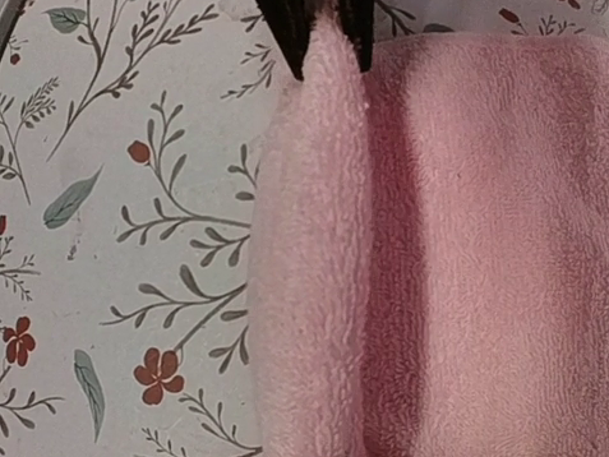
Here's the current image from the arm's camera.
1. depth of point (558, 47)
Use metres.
about 0.121 metres
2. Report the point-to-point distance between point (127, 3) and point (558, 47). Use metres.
about 0.175 metres
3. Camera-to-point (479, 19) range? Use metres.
about 0.143 metres
